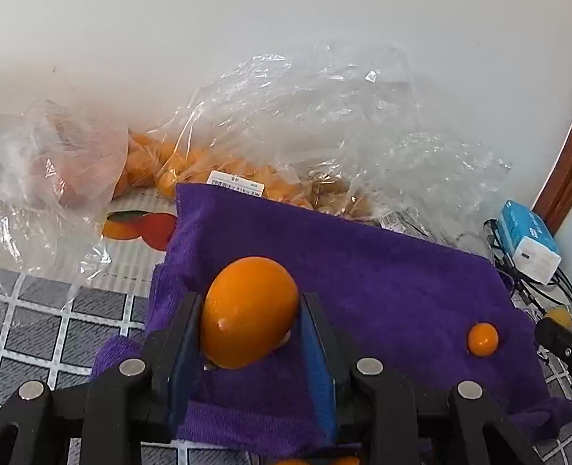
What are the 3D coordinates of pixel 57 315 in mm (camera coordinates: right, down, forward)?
(-152, 59, 188)

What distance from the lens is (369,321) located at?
0.908ft

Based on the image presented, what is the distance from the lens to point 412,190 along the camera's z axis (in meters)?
0.402

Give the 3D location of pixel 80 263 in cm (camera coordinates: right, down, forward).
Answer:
(-13.8, 2.3, 19.9)

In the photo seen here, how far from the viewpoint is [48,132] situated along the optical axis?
240 millimetres

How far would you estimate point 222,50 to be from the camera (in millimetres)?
342

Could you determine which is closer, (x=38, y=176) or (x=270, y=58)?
(x=38, y=176)

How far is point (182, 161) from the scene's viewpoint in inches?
12.94

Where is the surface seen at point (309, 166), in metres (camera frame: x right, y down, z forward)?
(0.028, -0.075, 0.386)

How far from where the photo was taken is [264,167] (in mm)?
358

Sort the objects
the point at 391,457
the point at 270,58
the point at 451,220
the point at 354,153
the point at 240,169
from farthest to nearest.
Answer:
the point at 451,220 > the point at 354,153 > the point at 240,169 > the point at 270,58 > the point at 391,457

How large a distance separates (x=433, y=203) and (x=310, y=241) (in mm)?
212

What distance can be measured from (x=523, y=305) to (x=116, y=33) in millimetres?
608

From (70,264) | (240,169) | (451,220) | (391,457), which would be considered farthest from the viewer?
(451,220)

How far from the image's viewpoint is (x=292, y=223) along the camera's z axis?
31.7 cm

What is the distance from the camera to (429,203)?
0.423 m

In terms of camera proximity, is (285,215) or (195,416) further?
(285,215)

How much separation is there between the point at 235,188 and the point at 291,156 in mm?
85

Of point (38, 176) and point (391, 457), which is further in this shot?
point (38, 176)

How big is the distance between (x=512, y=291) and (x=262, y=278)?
42.7 cm

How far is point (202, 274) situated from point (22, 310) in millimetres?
135

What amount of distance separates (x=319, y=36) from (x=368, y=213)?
21.1 cm

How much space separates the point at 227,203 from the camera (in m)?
0.298
